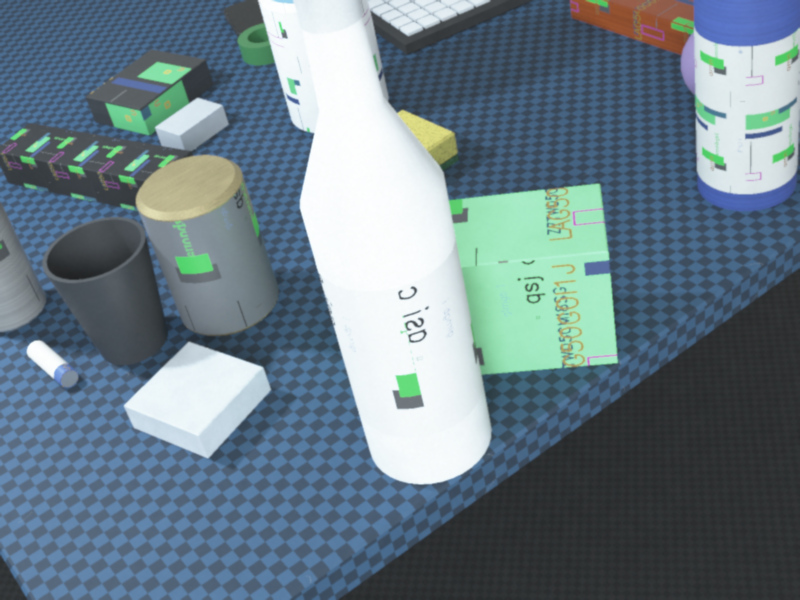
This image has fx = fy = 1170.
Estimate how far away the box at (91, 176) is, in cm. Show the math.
Actual size: about 5.7 cm
Endpoints: (88, 199), (99, 135)
Size in pixels = sqrt((99 - 88)^2 + (199 - 135)^2) = 65 px
Depth = focal length * actual size / size in pixels = 1170 * 5.7 / 65 = 102.6 cm
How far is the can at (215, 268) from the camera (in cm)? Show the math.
Actual size: about 12.6 cm
Endpoints: (179, 160), (237, 332)
Size in pixels = sqrt((237 - 179)^2 + (332 - 160)^2) = 182 px
Depth = focal length * actual size / size in pixels = 1170 * 12.6 / 182 = 81.0 cm
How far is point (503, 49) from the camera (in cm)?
107.7
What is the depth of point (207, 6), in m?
1.27
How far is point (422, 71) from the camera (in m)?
1.07
